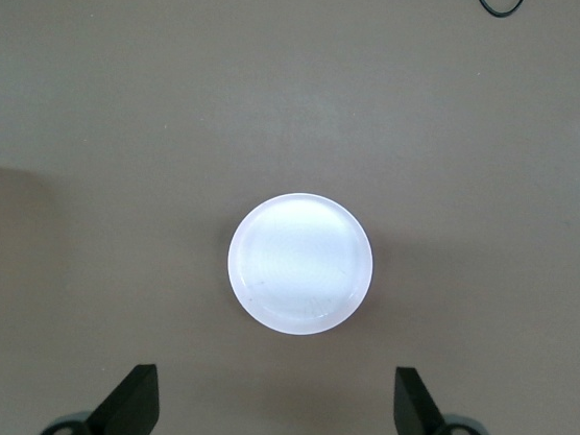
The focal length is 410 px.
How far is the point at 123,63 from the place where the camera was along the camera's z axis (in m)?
0.53

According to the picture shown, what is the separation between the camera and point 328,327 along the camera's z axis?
524 millimetres

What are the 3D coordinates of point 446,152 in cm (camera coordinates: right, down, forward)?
(19.9, -8.2, 50.4)

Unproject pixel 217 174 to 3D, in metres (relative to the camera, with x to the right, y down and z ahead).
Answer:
(-0.094, -0.055, 0.531)

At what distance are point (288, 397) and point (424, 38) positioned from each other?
1.660 feet

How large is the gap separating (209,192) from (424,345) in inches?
13.92

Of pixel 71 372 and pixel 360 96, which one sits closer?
pixel 360 96

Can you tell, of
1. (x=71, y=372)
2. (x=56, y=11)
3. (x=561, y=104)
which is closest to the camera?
(x=561, y=104)

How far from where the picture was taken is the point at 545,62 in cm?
48.2

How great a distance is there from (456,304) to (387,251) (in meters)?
0.12

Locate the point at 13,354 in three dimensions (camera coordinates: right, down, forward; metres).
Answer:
(-0.396, 0.196, 0.584)

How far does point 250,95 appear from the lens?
51.6cm

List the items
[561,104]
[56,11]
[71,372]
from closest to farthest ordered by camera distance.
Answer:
[561,104] → [56,11] → [71,372]

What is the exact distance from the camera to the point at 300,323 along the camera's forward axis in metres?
0.53

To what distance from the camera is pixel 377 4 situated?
1.614ft

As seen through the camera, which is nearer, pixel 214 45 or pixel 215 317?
pixel 214 45

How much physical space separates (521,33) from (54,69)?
0.58m

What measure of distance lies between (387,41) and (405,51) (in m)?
0.03

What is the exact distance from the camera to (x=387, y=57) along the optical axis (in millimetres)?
498

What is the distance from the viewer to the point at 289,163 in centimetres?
52.2

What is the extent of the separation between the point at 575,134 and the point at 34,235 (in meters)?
0.72

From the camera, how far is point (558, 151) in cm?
49.2

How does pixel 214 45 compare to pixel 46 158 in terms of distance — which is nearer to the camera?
pixel 214 45
